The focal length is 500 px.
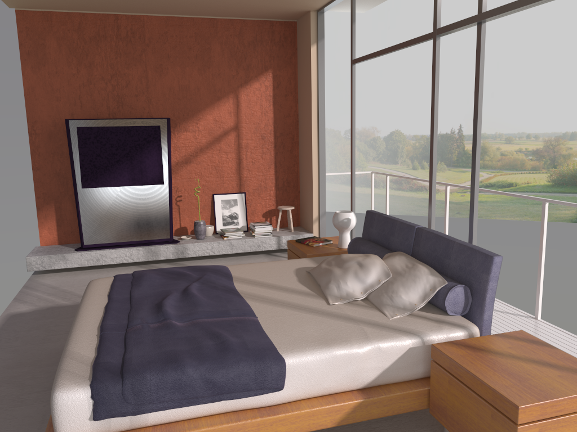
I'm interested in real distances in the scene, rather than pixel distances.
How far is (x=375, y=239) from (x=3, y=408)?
9.48 ft

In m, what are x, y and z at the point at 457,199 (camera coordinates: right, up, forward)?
(7.51, 0.71, 22.22)

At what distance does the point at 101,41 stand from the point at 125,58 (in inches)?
13.1

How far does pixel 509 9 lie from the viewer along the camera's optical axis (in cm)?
314

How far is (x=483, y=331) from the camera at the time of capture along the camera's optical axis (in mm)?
2874

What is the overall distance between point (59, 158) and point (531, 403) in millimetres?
5960

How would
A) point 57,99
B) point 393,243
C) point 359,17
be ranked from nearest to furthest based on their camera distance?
point 393,243 < point 57,99 < point 359,17

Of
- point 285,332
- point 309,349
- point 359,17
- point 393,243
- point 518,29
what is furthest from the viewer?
point 359,17

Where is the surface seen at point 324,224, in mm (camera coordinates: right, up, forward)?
(494, -119, 6797)

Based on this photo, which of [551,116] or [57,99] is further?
[551,116]

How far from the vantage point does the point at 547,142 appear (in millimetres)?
20469

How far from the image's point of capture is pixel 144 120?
6.14 m

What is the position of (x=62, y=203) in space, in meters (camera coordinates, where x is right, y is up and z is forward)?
(-2.89, 0.15, 6.39)

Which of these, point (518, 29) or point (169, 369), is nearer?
point (169, 369)

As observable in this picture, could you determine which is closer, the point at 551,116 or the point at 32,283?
the point at 32,283

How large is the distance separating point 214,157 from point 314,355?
4.73 meters

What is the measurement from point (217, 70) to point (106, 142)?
1.75 m

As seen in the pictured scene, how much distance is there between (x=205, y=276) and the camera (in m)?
3.72

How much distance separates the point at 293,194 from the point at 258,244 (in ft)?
3.43

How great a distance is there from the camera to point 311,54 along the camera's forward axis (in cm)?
641

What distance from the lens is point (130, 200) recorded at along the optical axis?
6179mm

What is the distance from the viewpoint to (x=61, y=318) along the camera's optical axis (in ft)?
15.1

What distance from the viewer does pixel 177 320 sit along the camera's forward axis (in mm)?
2853
